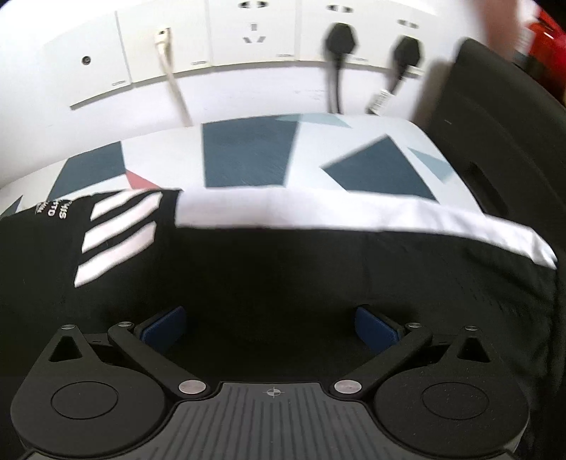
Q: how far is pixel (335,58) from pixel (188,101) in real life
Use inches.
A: about 7.1 in
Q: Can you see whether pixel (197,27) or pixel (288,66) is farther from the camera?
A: pixel (288,66)
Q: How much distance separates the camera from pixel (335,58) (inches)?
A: about 9.7 in
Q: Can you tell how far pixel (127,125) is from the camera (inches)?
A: about 10.7 in
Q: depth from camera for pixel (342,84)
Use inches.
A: about 10.7 in
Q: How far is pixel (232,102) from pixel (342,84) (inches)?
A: about 5.4 in
